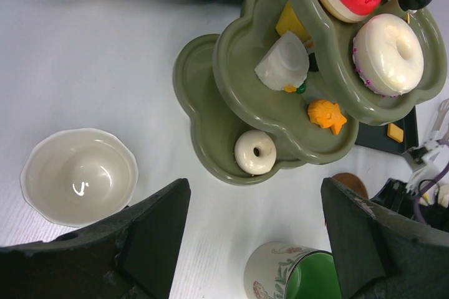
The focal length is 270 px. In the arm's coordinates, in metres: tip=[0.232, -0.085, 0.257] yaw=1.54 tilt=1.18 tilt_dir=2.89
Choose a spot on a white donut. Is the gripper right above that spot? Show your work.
White donut: pixel (255, 149)
Going straight down, the gripper lands at: (170, 203)
Gap right in the image ≈ 0.119 m
Gap up in the image ≈ 0.085 m
Image right, in the arm's axes = (cos(yaw), sin(yaw)) = (cos(1.54), sin(1.54)) = (0.031, 1.000)
Image up, in the arm's axes = (-sin(yaw), cos(yaw)) = (-1.000, 0.031)
Move = gap right · image right + gap up · image up = 0.119 · (0.031, 1.000) + 0.085 · (-1.000, 0.031) = (-0.081, 0.122) m
Target = tip + move = (0.232, -0.085) + (-0.081, 0.122) = (0.151, 0.037) m
Length of the move = √((-0.081)² + 0.122²) = 0.146 m
Lined up (within 0.02 m)? 0.146 ≥ 0.02, so no
